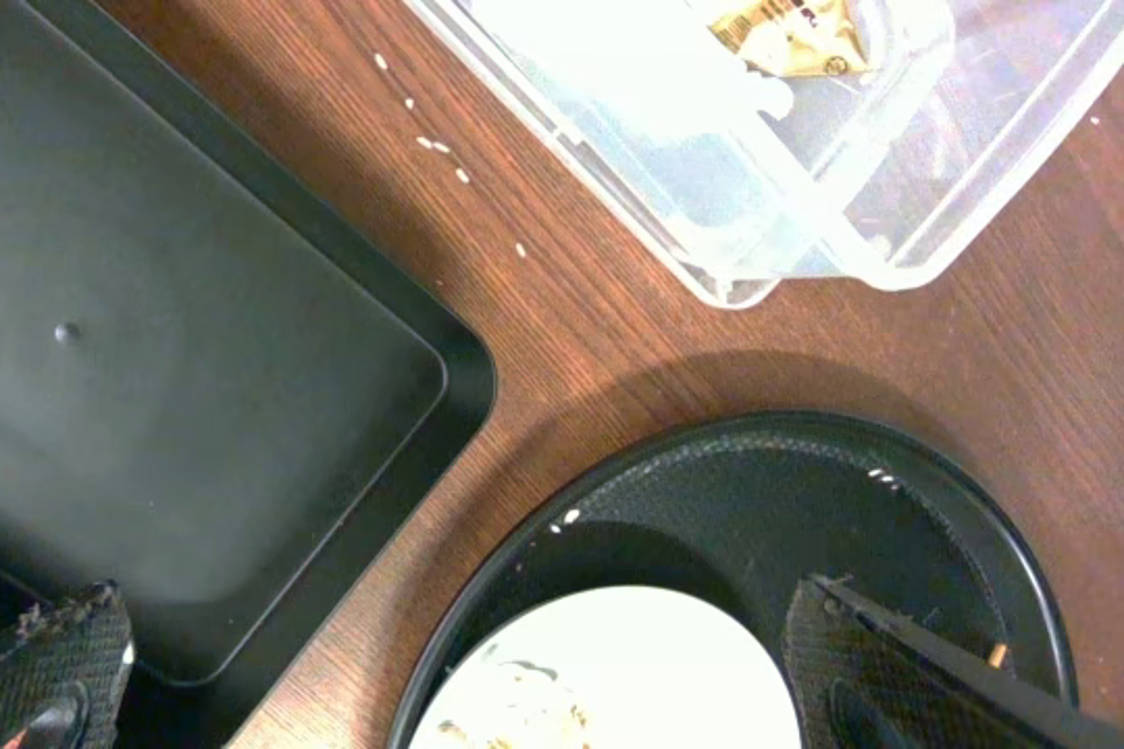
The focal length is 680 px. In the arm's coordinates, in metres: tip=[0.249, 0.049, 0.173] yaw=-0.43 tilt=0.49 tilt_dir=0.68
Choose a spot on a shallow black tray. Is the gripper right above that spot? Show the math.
Shallow black tray: pixel (144, 388)
Where the gripper would land: (355, 449)
Gap right in the image ≈ -0.079 m
Gap up in the image ≈ 0.024 m
Image right, in the arm's axes = (cos(yaw), sin(yaw)) = (cos(-0.43), sin(-0.43)) = (0.909, -0.417)
Image up, in the arm's axes = (-sin(yaw), cos(yaw)) = (0.417, 0.909)
Move = gap right · image right + gap up · image up = -0.079 · (0.909, -0.417) + 0.024 · (0.417, 0.909) = (-0.062, 0.055) m
Target = tip + move = (0.249, 0.049) + (-0.062, 0.055) = (0.187, 0.104) m
Distance to move = √((-0.062)² + 0.055²) = 0.083 m
Lined up (within 0.02 m)? 0.083 ≥ 0.02, so no
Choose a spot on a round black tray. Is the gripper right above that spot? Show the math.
Round black tray: pixel (756, 500)
Where the gripper would land: (355, 449)
Gap right in the image ≈ 0.187 m
Gap up in the image ≈ -0.028 m
Image right, in the arm's axes = (cos(yaw), sin(yaw)) = (cos(-0.43), sin(-0.43)) = (0.909, -0.417)
Image up, in the arm's axes = (-sin(yaw), cos(yaw)) = (0.417, 0.909)
Move = gap right · image right + gap up · image up = 0.187 · (0.909, -0.417) + (-0.028) · (0.417, 0.909) = (0.158, -0.103) m
Target = tip + move = (0.249, 0.049) + (0.158, -0.103) = (0.407, -0.054) m
Distance to move = √(0.158² + (-0.103)²) = 0.189 m
Lined up (within 0.02 m)? 0.189 ≥ 0.02, so no
